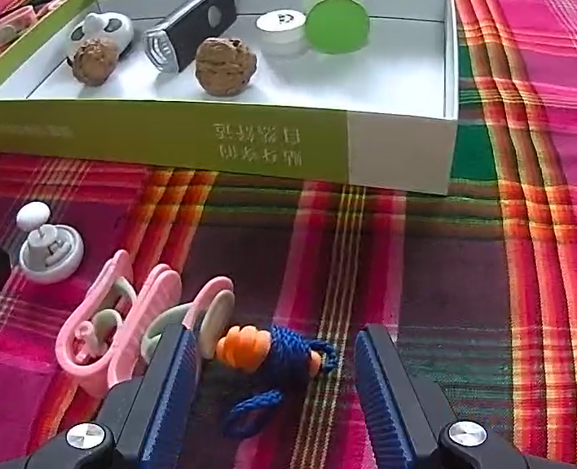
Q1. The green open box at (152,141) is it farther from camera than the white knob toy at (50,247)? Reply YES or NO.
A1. YES

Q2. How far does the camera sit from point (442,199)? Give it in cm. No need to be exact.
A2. 18 cm

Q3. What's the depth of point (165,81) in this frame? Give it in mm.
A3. 257 mm

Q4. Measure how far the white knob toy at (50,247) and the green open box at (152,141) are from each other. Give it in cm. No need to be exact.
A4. 6 cm

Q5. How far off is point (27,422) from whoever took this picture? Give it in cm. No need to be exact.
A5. 14 cm

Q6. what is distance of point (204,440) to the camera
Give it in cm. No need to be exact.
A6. 13 cm

